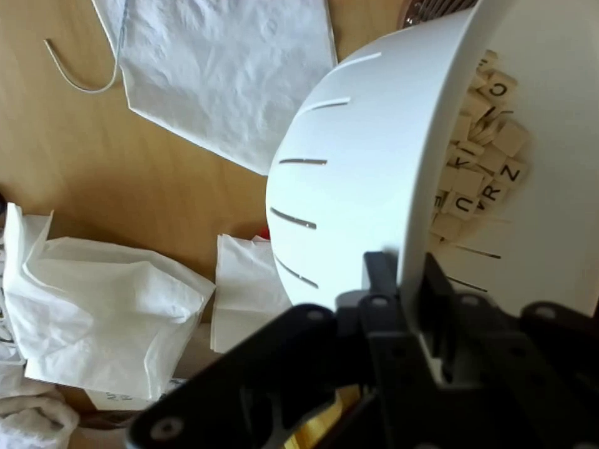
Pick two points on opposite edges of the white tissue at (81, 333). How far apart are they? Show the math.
True size ≈ 14.1 cm
Edge pixels: (65, 384), (112, 244)
Size in pixels = √((112 - 65)² + (384 - 244)²) = 148 px
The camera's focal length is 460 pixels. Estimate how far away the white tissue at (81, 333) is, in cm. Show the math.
Depth = focal length × true size / size in pixels = 460 × 14.1 / 148 = 43.8 cm
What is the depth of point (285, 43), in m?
0.34
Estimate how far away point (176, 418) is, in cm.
8.5
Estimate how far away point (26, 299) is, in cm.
40.3
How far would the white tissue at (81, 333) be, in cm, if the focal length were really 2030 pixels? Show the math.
Depth = focal length × true size / size in pixels = 2030 × 14.1 / 148 = 193.4 cm
